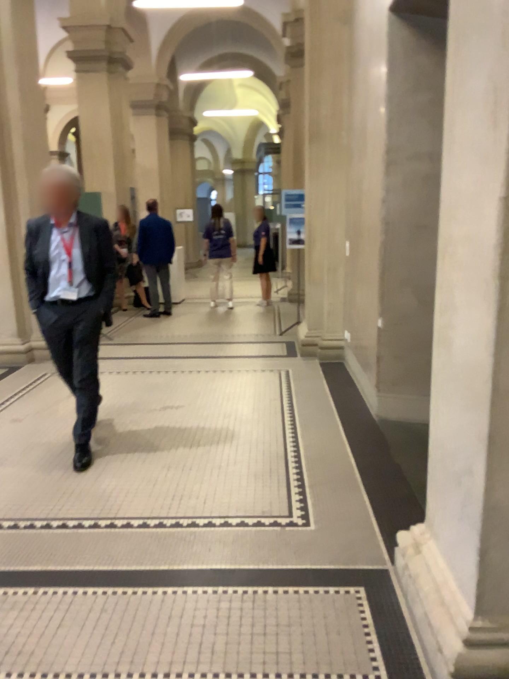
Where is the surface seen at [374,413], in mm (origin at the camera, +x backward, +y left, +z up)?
(-4074, -877, -595)

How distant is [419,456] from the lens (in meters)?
3.44

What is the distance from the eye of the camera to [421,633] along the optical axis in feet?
5.90

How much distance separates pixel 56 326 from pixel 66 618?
5.89 feet

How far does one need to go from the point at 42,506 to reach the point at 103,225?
5.42ft

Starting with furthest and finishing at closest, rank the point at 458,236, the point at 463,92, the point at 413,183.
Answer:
the point at 413,183 → the point at 458,236 → the point at 463,92

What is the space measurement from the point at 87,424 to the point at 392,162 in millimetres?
2567

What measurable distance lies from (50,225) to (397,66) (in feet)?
7.83

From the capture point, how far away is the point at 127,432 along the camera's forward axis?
3904 mm

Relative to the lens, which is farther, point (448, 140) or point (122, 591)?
point (122, 591)

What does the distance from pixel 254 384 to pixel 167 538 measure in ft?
7.89

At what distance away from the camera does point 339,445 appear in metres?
3.59

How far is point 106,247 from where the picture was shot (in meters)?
3.43

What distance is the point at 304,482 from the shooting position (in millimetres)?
3084

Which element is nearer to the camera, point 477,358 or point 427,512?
point 477,358

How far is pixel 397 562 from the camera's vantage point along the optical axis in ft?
7.15

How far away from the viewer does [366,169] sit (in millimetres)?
3822

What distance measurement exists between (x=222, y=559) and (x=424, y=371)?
7.17ft

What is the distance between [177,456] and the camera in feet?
11.5

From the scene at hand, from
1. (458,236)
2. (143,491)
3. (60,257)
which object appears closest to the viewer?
(458,236)

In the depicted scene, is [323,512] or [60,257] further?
[60,257]

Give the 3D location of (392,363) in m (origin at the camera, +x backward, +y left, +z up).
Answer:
(-3.96, -0.98, -0.22)

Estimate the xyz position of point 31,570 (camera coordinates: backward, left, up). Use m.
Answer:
(-2.37, 0.94, -1.01)
